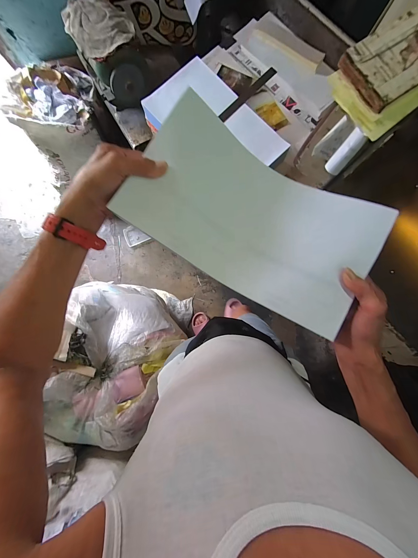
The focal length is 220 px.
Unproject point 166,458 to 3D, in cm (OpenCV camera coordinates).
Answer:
(-3.9, 16.2, 20.1)

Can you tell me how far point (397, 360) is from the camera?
2.138 ft

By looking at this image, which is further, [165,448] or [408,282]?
[408,282]

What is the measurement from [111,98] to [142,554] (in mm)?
1039

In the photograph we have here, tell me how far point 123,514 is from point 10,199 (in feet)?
7.107

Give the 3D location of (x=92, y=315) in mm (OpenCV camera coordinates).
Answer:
(-427, 133, 816)

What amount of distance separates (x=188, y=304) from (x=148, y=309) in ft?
1.801

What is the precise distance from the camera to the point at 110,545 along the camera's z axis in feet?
0.462

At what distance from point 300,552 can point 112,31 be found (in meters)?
1.097

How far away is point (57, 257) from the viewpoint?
27.8 cm

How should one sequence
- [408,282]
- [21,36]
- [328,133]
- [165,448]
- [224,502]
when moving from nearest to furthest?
1. [224,502]
2. [165,448]
3. [328,133]
4. [408,282]
5. [21,36]

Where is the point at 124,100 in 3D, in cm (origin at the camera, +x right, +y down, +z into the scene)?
(-29.4, -61.9, 77.3)

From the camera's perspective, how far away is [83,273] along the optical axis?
4.962 feet

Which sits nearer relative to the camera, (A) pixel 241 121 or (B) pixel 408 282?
(A) pixel 241 121

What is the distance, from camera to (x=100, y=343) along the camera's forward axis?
0.791m

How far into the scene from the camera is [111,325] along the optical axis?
2.770ft

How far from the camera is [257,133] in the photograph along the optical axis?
1.848ft

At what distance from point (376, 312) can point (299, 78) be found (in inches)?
28.23

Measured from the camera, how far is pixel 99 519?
0.154 metres

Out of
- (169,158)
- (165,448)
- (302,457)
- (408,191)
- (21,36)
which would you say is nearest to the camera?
(302,457)

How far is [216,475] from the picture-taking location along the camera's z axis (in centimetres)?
17.7

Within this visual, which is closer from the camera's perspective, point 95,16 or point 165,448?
point 165,448

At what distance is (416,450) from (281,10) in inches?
41.62
